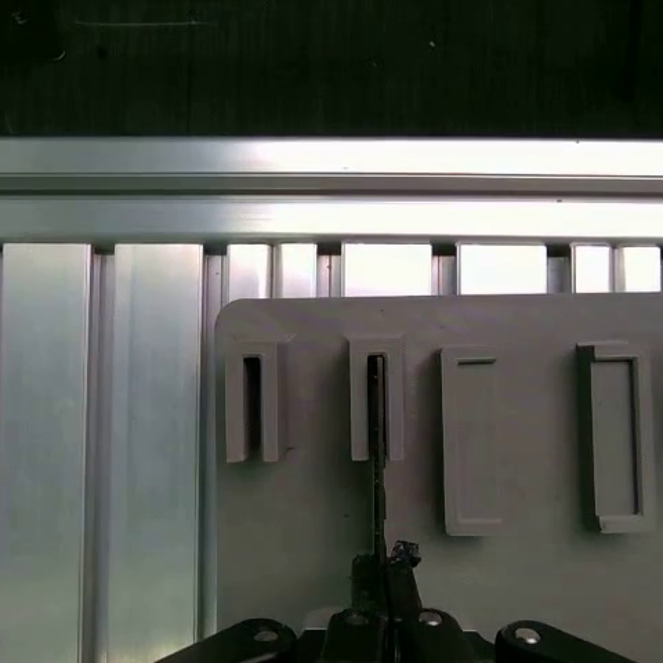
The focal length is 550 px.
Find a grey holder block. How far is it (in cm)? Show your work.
Position in the image: (615, 415)
Edge pixels: (612, 341), (620, 531)
Span in pixels = sqrt((620 - 612)**2 + (531 - 341)**2) = 190 px
Real span ~ 5.9 cm
Distance from the camera = focal length * real span / span in pixels = 550 * 5.9 / 190 = 17.1 cm
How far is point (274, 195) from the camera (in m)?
0.190
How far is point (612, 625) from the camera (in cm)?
17.8
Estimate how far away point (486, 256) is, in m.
0.188
